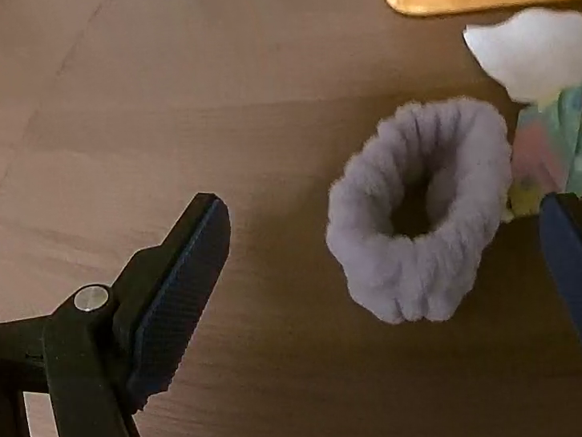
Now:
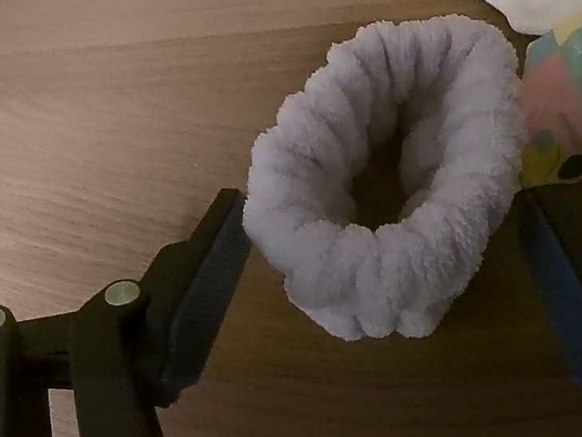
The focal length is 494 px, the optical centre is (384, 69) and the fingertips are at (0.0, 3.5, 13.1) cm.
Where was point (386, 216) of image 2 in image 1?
[418, 231]
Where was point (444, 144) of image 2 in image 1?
[456, 184]
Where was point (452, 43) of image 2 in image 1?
[461, 117]
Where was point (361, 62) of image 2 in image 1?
[401, 132]
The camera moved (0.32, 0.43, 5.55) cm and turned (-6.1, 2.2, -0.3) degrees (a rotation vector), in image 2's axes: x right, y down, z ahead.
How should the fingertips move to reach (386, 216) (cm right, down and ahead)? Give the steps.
In image 1: (418, 231)
Lens distortion: too large to triangulate
Depth by eye: about 14.3 cm
Right of the camera: about 0.1 cm
Down from the camera: about 4.4 cm
Offset = (right, down, depth) - fingertips = (0.1, 4.4, 14.3) - (0.0, 3.5, 13.1) = (0.1, 0.9, 1.2) cm
Between the fingers? maybe
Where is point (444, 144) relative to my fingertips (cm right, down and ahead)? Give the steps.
In image 1: (456, 184)
Lens distortion: too large to triangulate
Depth by eye: about 11.4 cm
Right of the camera = (x - centre x) * depth / focal length = (444 - 384) * 11.4 / 494 = 1.4 cm
Down from the camera = (y - centre y) * depth / focal length = (144 - 69) * 11.4 / 494 = 1.7 cm
Offset = (right, down, depth) - fingertips = (1.4, 1.7, 11.4) - (0.0, 3.5, 13.1) = (1.4, -1.8, -1.7) cm
Between the fingers? no
